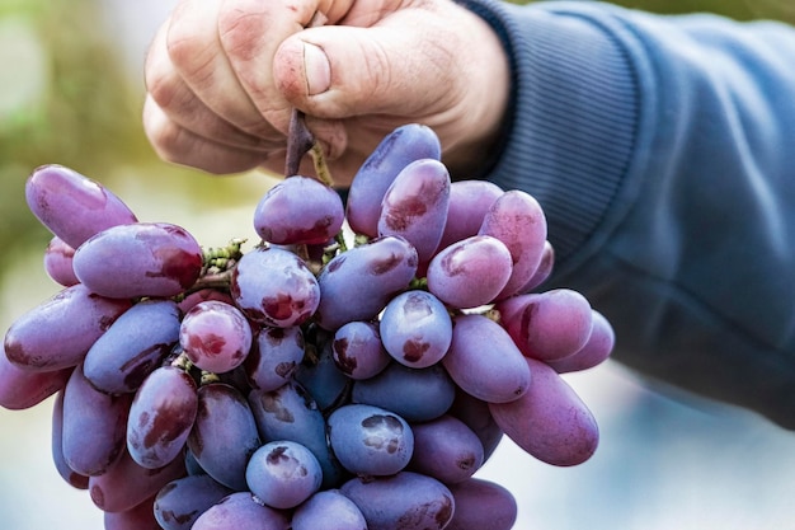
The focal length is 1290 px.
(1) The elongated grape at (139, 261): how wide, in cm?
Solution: around 2.0 centimetres
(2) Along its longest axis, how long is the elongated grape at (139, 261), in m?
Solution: around 0.036 metres
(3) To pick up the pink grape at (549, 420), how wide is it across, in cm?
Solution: around 2.2 centimetres
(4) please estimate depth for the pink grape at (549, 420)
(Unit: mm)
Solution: around 369 millimetres
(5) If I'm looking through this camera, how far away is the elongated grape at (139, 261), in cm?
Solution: around 35.9 centimetres
